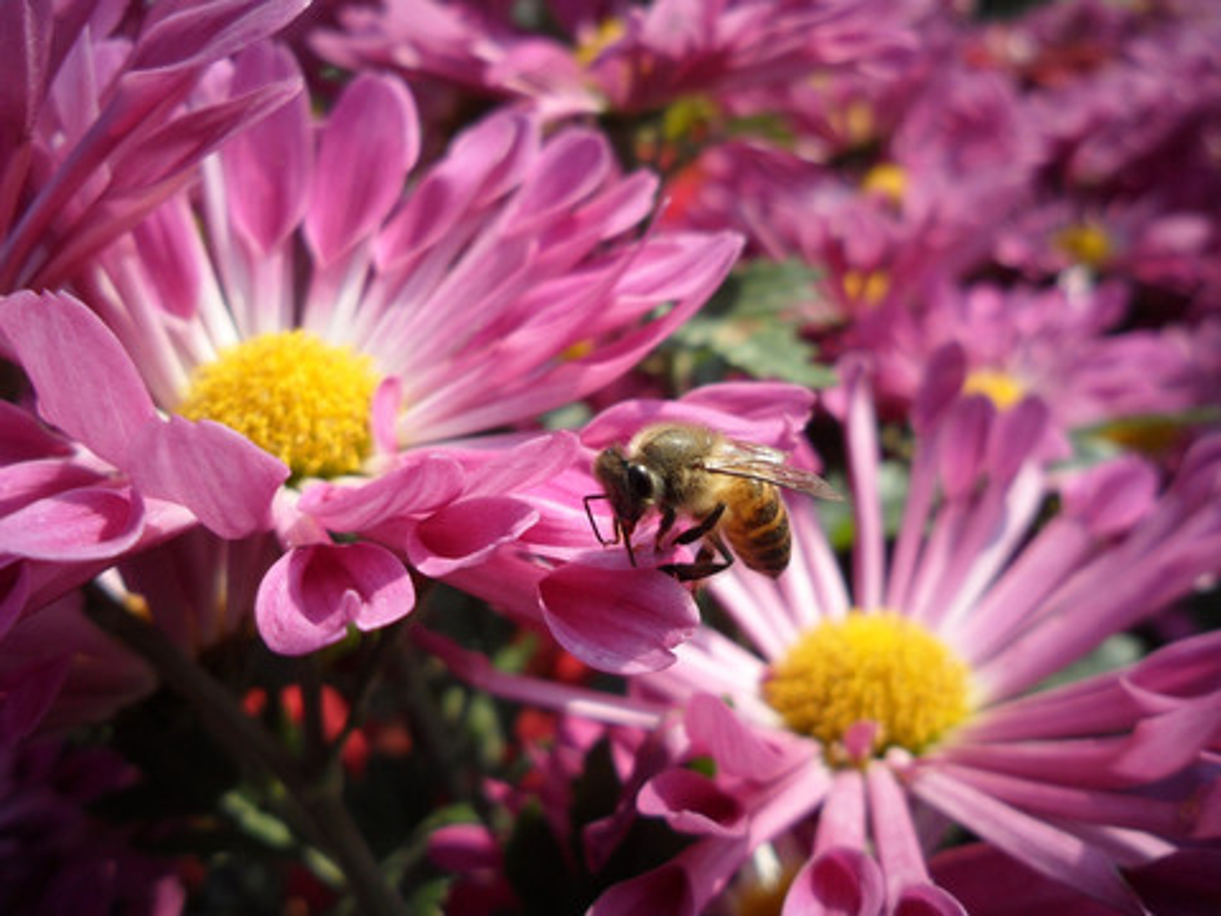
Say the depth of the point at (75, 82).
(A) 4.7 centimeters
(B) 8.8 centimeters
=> B
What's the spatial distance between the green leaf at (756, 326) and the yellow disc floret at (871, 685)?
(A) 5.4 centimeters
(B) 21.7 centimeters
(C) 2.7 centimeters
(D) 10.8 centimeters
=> C
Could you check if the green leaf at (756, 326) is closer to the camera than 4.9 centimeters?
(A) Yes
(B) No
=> B
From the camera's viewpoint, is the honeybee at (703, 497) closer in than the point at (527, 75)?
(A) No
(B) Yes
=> B
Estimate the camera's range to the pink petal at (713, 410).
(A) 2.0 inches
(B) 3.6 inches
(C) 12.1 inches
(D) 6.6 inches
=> B
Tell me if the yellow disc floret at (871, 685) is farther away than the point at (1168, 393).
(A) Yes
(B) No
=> B
